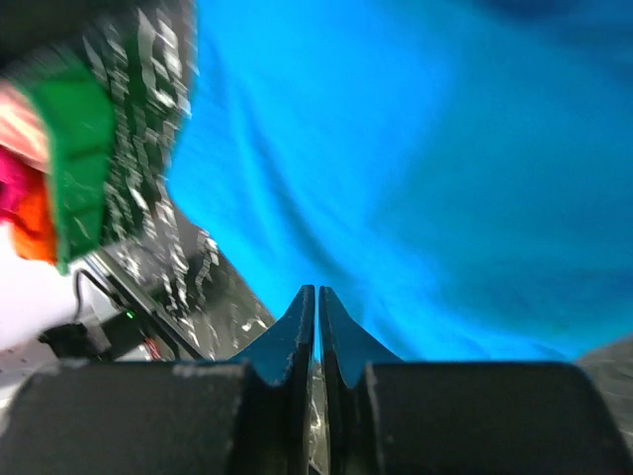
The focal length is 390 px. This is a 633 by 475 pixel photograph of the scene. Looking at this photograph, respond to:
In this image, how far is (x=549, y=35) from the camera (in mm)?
103

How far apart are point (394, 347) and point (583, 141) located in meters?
0.112

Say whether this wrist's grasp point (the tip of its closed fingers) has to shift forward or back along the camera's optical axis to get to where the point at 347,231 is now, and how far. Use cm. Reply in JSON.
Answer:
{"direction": "forward", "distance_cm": 2.0}

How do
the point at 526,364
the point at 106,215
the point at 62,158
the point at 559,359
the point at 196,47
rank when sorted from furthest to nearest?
the point at 106,215 → the point at 62,158 → the point at 196,47 → the point at 559,359 → the point at 526,364

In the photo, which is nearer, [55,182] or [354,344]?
[354,344]

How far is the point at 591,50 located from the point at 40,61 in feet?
0.604

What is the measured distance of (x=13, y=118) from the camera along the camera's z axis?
1.105ft

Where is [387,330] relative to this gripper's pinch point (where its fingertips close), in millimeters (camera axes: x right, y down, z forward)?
(32, 21, 28)

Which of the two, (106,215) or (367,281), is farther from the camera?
(106,215)

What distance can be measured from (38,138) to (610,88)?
1.373 ft

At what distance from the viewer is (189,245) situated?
36.1 centimetres

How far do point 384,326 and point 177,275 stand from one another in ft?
0.988

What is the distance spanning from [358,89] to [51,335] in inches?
21.02

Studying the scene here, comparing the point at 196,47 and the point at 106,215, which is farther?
the point at 106,215

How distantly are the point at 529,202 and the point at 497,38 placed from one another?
49mm

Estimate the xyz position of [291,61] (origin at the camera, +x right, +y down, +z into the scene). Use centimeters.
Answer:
(-1.1, -7.0, 15.1)

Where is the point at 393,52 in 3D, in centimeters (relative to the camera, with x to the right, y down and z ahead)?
(2.3, -5.9, 12.1)

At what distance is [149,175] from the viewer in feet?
1.162

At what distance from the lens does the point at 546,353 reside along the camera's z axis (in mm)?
131

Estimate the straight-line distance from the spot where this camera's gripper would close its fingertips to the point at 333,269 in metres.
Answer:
0.036

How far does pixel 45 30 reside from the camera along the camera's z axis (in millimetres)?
141

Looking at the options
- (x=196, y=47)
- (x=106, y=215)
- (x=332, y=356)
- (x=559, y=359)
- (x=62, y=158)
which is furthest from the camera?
(x=106, y=215)

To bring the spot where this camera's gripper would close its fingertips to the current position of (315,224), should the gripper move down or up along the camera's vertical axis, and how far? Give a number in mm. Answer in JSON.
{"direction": "up", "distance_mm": 28}

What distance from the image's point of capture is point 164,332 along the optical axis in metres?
0.542

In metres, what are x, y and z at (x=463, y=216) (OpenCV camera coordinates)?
(0.049, -0.009, 0.133)

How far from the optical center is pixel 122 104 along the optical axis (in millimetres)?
331

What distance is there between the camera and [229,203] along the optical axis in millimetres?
217
